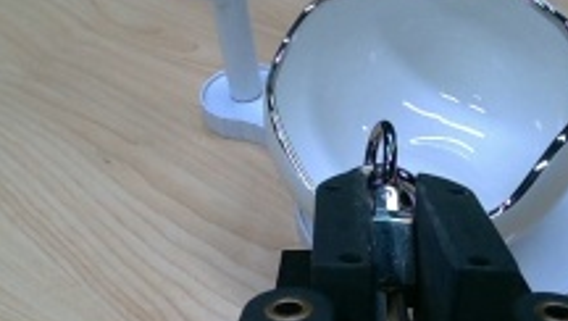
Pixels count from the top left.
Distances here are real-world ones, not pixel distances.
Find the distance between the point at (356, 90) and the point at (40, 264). 18.7 centimetres
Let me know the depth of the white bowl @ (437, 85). 29.6 centimetres
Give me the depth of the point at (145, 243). 30.7 centimetres
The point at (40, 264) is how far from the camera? 30.7 centimetres
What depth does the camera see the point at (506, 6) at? 24.8 centimetres
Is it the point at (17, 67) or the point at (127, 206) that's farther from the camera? the point at (17, 67)
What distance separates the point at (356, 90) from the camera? 29.7 centimetres
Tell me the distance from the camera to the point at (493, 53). 27.1 centimetres
